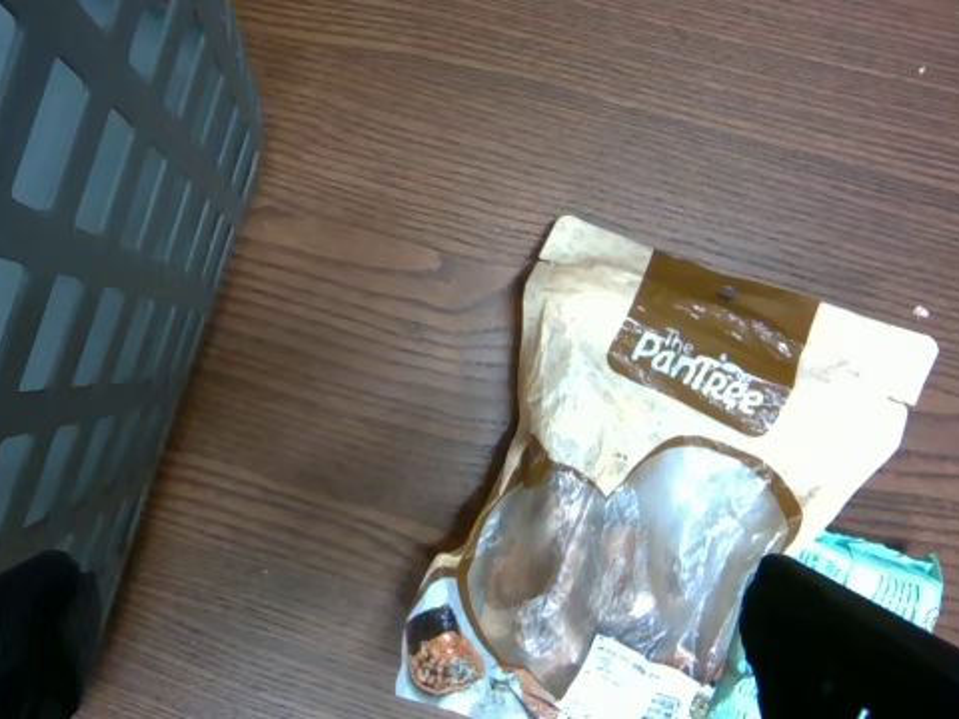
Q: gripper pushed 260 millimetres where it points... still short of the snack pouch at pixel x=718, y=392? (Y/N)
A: N
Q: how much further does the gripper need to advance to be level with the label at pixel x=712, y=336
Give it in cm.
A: 16.9
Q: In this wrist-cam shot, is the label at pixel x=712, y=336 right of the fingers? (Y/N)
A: Y
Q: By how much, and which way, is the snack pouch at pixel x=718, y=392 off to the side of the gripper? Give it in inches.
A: right: 5.1
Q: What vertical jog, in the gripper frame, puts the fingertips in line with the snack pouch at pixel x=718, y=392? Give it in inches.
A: down: 2.1
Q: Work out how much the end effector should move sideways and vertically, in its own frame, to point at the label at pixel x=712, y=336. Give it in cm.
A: right: 12.8, down: 3.4
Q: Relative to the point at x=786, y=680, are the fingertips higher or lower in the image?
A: higher
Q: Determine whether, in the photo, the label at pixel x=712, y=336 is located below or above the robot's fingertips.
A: above
